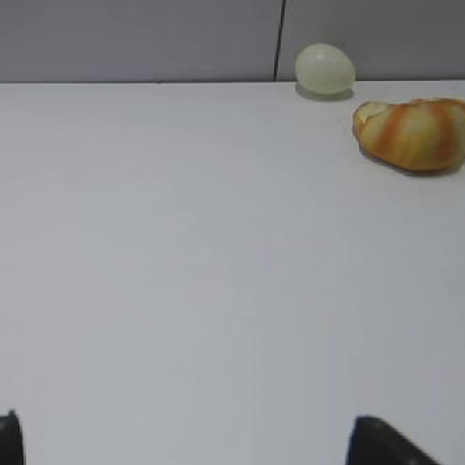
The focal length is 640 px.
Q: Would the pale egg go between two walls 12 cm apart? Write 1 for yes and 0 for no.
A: 1
